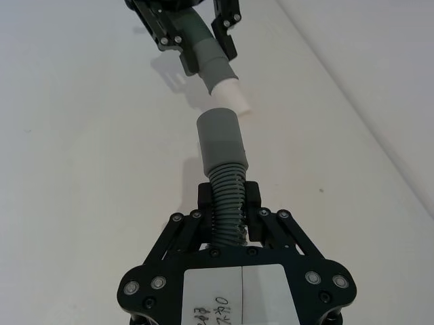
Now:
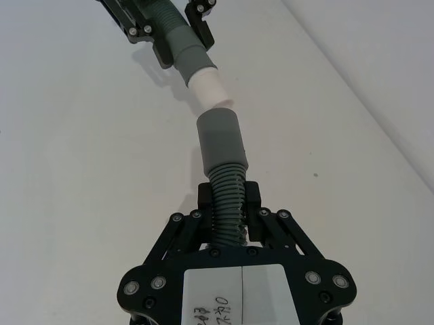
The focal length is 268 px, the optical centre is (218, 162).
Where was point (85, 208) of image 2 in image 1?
[106, 210]
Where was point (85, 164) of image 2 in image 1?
[108, 168]
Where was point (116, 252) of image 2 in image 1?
[134, 254]
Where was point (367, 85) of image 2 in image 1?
[375, 112]
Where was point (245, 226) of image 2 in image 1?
on the gripper
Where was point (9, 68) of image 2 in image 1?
[42, 72]
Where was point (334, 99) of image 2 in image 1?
[344, 123]
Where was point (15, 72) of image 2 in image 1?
[48, 76]
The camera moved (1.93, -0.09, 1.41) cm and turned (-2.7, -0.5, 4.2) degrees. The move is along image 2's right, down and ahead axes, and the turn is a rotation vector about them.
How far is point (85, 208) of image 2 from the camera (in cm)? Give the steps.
In image 1: (106, 210)
Lens distortion: small
Without the rotation = (106, 210) rotated by (2.7, 0.5, -4.2) degrees = (113, 205)
Disparity in x = 113 - 85 = 28 px
Pixels from centre = 113 - 218 = -105 px
Depth = (focal length * move right - pixels from centre * move ahead) / disparity = (268 * 1.93 - (-105) * 1.41) / 28 = (517.24 - (-148.05)) / 28 = 665.29 / 28 = 23.8 cm
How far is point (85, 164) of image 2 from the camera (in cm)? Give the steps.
In image 1: (108, 168)
Lens distortion: small
Without the rotation = (108, 168) rotated by (2.7, 0.5, -4.2) degrees = (111, 163)
Disparity in x = 111 - 85 = 26 px
Pixels from centre = 111 - 218 = -107 px
Depth = (focal length * move right - pixels from centre * move ahead) / disparity = (268 * 1.93 - (-107) * 1.41) / 26 = (517.24 - (-150.87)) / 26 = 668.11 / 26 = 25.7 cm
